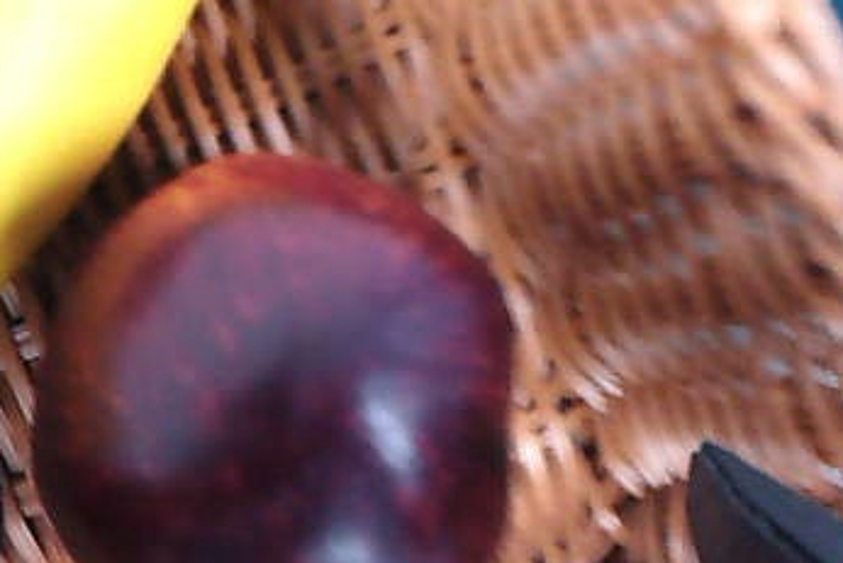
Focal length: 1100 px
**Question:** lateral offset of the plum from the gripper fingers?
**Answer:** Left: 0.3in.

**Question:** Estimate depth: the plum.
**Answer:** 4.5in.

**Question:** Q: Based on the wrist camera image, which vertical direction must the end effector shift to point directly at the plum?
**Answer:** Up.

